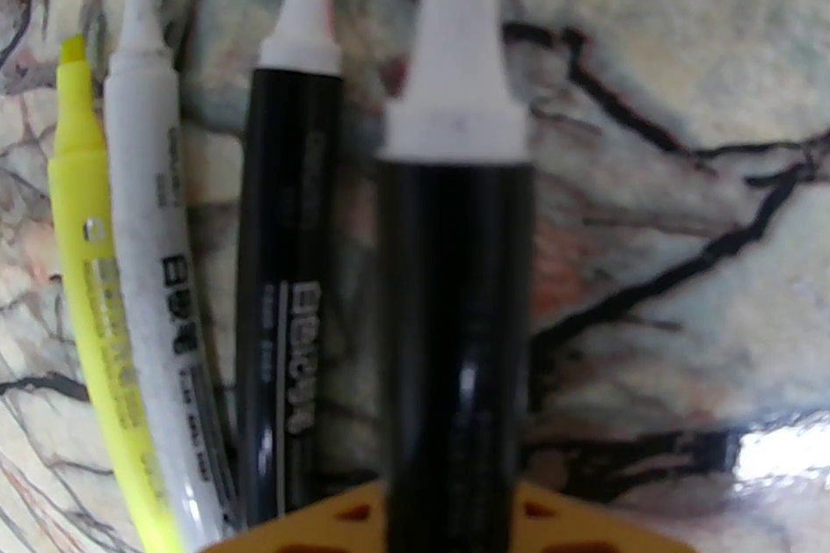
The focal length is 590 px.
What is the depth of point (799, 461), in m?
0.078
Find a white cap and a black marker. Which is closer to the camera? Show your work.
White cap: at (301, 42), depth ≈ 8.1 cm
Black marker: at (453, 170), depth ≈ 4.7 cm
Compare the depths: 4.7 < 8.1
Closer to the camera: black marker
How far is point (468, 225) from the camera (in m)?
0.048
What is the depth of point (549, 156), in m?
0.085
